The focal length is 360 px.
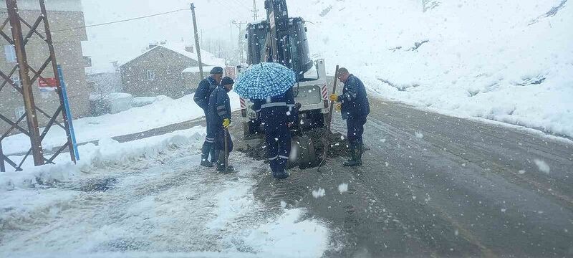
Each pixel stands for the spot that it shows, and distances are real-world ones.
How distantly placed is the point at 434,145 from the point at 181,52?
41.1 meters

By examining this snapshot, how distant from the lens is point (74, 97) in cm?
3322

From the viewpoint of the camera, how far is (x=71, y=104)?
1302 inches

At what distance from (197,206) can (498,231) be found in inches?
148

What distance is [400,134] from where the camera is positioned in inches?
356

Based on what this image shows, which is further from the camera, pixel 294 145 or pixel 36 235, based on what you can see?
pixel 294 145

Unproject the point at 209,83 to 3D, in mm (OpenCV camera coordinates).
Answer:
(-1553, -917, 7234)

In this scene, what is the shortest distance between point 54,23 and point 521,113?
34.9 m

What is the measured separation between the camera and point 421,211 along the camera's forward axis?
4.42 metres

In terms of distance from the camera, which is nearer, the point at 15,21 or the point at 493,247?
the point at 493,247

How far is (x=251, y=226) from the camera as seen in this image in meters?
4.31

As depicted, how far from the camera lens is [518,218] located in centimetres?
406

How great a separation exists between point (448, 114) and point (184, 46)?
1956 inches

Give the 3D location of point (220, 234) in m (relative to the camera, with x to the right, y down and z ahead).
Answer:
(-0.77, 1.23, 4.17)

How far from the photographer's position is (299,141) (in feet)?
21.7

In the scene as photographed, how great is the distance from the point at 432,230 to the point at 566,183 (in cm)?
260

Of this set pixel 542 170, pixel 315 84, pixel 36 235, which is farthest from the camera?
pixel 315 84

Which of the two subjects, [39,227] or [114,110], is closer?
[39,227]

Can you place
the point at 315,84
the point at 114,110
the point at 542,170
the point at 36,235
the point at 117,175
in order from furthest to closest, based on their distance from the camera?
the point at 114,110 → the point at 315,84 → the point at 117,175 → the point at 542,170 → the point at 36,235

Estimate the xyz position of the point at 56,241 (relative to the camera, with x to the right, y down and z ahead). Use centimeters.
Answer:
(-269, 131, 420)

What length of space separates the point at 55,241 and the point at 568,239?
5533 millimetres

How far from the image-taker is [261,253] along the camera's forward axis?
3.68 meters

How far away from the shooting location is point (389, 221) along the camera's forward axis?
421 cm
